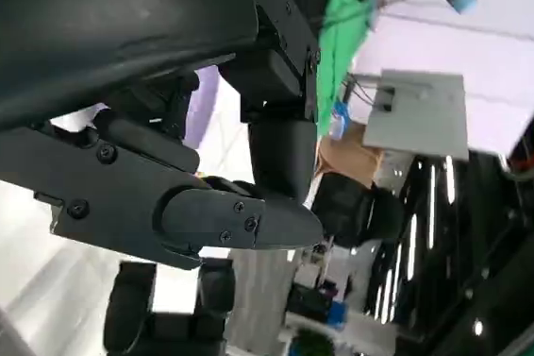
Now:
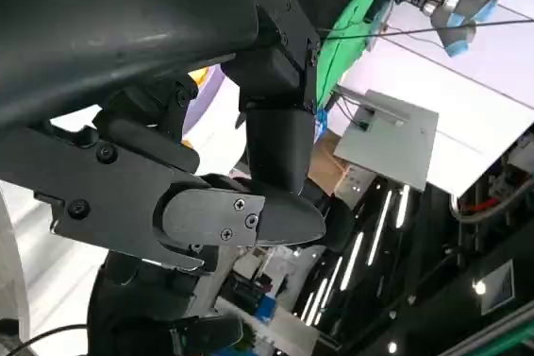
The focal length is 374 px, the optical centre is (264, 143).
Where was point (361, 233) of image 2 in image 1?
[415, 217]
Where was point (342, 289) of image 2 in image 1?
[409, 278]
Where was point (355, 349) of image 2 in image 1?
[438, 338]
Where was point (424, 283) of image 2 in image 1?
[493, 254]
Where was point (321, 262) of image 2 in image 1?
[381, 255]
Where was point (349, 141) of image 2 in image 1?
[376, 126]
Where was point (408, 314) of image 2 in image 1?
[485, 290]
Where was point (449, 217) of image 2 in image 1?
[502, 180]
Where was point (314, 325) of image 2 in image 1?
[390, 321]
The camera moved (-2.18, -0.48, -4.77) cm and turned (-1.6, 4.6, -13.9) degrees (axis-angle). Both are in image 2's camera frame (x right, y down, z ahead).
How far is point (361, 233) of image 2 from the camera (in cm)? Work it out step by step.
Match in image 1: (415, 217)
Lens distortion: small
Without the rotation = (415, 217) rotated by (1.6, -4.6, 13.9) degrees = (361, 234)
Parallax in y = 234 - 233 = 1 px, too small to triangulate
Estimated depth ~ 595.8 cm
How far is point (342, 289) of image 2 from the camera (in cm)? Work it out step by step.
Match in image 1: (409, 278)
Lens distortion: small
Without the rotation = (409, 278) rotated by (1.6, -4.6, 13.9) degrees = (341, 290)
Parallax in x = 341 - 342 = -1 px, too small to triangulate
Estimated depth ~ 579.2 cm
